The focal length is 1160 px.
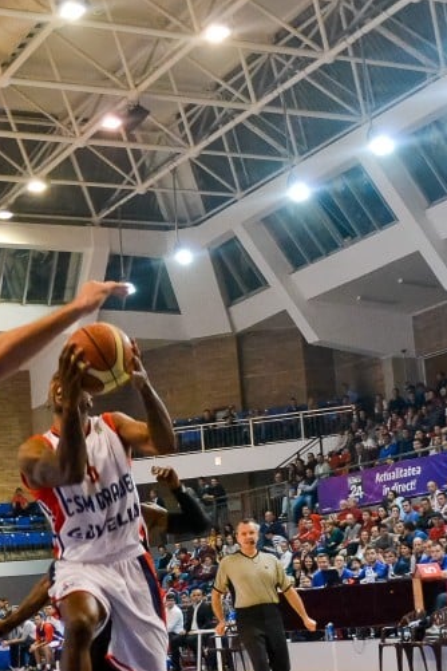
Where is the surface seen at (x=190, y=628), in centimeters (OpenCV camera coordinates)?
(-64, 577, 2257)

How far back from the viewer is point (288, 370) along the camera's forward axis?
3403cm

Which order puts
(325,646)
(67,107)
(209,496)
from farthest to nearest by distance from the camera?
(209,496) → (67,107) → (325,646)

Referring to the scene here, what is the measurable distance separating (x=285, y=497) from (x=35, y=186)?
978 centimetres

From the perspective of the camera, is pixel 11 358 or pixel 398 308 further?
pixel 398 308

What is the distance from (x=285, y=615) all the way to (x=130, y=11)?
1276 centimetres

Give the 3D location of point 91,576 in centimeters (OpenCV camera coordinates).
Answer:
(-59, 107, 510)

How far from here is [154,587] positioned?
5.19m

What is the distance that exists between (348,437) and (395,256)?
4781mm

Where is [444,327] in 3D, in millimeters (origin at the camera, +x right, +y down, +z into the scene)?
(5956, -203, 31578)

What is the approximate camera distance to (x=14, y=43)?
70.8 feet

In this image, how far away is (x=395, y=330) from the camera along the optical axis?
32264 mm

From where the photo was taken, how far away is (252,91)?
24795mm

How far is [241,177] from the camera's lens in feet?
104

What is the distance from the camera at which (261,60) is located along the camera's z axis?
25.6 m

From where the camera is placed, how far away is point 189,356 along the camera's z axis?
35538 millimetres

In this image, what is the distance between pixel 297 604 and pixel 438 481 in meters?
13.8

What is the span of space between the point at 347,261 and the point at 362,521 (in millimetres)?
8086

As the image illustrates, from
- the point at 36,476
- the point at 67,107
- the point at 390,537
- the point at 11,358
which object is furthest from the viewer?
the point at 67,107

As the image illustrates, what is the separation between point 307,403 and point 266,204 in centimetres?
642

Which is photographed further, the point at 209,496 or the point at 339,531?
the point at 209,496

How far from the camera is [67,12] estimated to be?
19.9 meters

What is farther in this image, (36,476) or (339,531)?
(339,531)
